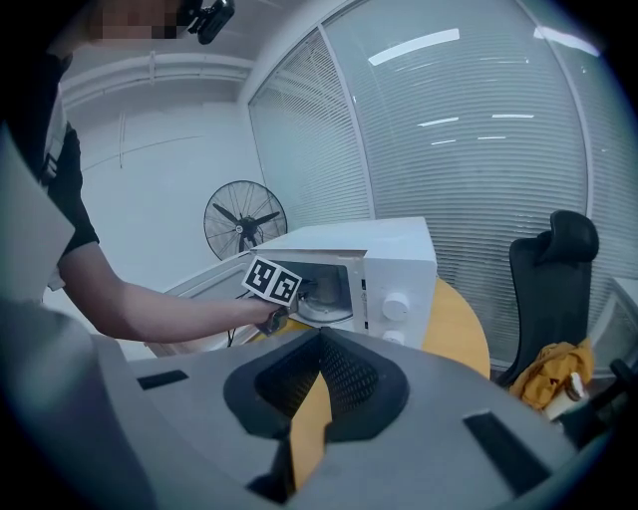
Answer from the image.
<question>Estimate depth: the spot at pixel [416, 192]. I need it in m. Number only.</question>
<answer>0.608</answer>
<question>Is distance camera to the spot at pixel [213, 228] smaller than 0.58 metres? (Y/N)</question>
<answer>N</answer>
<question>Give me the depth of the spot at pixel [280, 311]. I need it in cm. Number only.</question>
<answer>30.2</answer>
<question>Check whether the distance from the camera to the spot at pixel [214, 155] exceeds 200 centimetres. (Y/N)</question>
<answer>N</answer>
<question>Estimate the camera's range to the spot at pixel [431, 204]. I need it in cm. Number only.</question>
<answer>58.0</answer>
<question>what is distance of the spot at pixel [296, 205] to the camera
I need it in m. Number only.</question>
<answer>1.189</answer>
